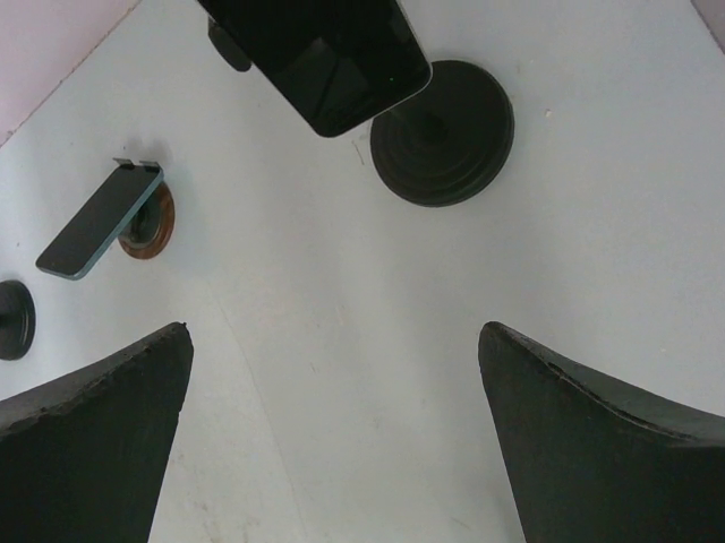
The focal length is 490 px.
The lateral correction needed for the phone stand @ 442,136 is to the right.
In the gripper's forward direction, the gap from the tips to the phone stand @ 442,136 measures 24 centimeters.
